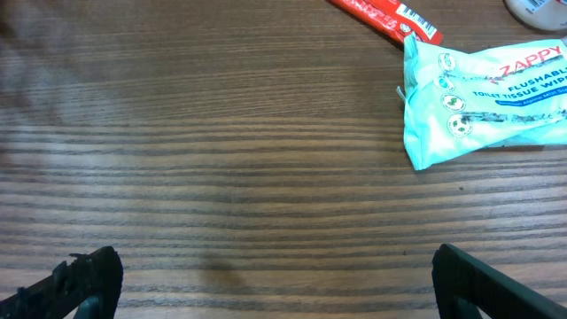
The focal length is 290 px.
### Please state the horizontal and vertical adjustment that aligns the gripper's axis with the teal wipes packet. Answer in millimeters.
right by 125 millimetres; up by 31 millimetres

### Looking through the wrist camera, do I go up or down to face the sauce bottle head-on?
up

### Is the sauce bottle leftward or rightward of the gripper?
right

